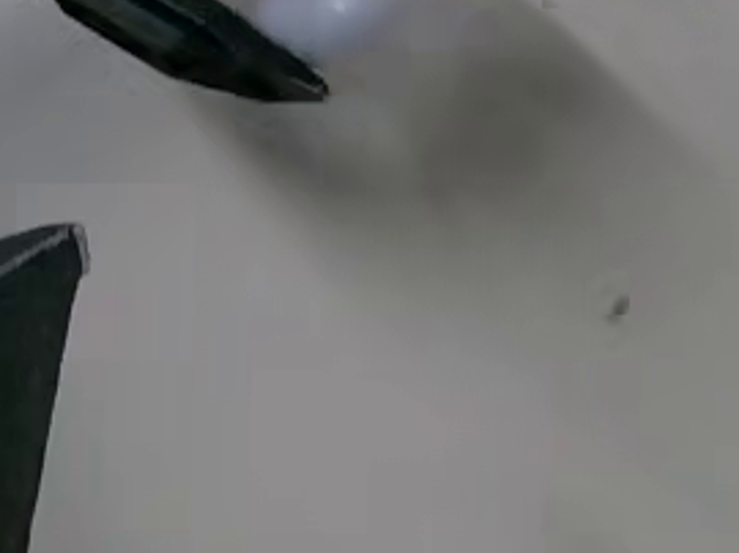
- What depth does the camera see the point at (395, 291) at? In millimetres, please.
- 278 millimetres.
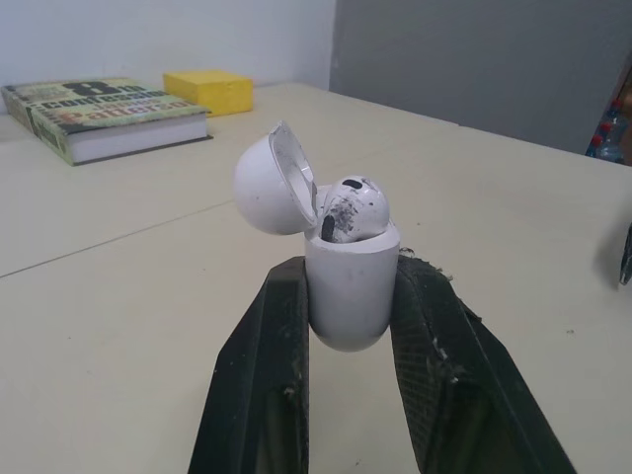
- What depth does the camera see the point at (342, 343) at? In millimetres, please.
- 84 millimetres.
